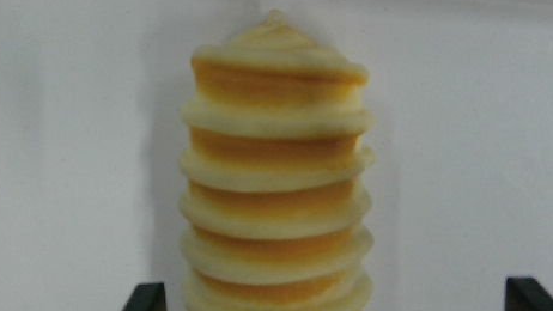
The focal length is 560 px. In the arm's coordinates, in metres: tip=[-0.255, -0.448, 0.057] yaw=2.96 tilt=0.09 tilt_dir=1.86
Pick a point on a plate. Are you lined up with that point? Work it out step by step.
Plate: pixel (518, 92)
Going straight down, the gripper lands at: (325, 261)
Gap right in the image: about 0.078 m
Gap up in the image: about 0.044 m
Image right, in the arm's axes = (cos(yaw), sin(yaw)) = (cos(2.96), sin(2.96)) = (-0.984, 0.181)
Image up, in the arm's axes = (-sin(yaw), cos(yaw)) = (-0.181, -0.984)
Move = gap right * image right + gap up * image up = 0.078 * (-0.984, 0.181) + 0.044 * (-0.181, -0.984) = (-0.085, -0.029) m
Target = tip + move = (-0.255, -0.448) + (-0.085, -0.029) = (-0.340, -0.477) m
Length of the move = sqrt((-0.085)^2 + (-0.029)^2) = 0.090 m
Lined up (within 0.02 m)? 0.090 >= 0.02, so no
